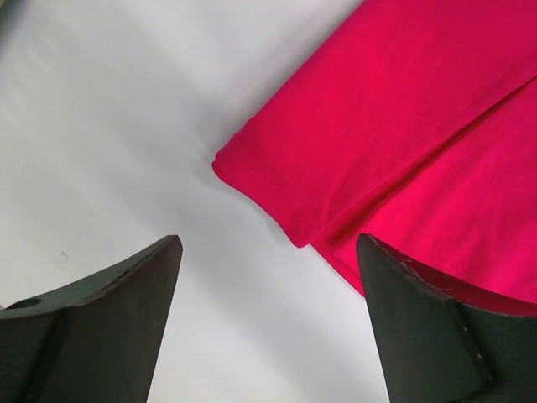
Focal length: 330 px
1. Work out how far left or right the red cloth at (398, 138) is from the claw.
right: 0.081 metres
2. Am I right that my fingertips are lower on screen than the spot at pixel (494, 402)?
no
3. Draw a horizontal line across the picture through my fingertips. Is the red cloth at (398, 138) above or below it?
above
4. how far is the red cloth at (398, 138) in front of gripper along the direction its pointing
about 0.080 metres
